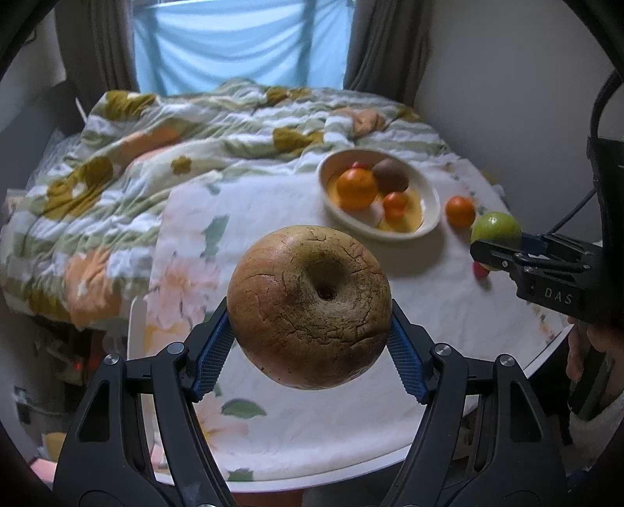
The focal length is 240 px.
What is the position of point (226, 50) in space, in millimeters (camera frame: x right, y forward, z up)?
(-497, 1017, 1104)

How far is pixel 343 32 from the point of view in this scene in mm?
1067

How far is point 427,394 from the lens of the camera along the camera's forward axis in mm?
55

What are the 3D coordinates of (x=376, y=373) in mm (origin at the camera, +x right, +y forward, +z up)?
(68, 216, -141)

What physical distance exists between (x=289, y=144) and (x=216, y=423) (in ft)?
2.381

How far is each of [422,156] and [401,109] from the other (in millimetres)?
432

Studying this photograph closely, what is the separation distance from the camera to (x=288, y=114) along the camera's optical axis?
0.914 meters

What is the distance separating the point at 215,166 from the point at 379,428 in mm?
721

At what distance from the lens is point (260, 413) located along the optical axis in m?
0.182

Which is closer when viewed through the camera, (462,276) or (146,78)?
(462,276)

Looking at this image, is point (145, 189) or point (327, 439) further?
point (145, 189)

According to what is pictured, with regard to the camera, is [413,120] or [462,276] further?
[413,120]

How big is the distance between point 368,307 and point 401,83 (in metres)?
1.624

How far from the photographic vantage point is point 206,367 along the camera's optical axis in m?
0.068

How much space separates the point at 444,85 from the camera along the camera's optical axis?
37.61 inches

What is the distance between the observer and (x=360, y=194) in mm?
312

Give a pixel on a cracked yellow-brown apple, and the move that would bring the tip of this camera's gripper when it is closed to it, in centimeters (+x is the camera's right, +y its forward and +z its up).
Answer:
(308, 308), offset (0.0, -5.3, 1.2)

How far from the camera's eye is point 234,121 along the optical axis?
2.559 ft
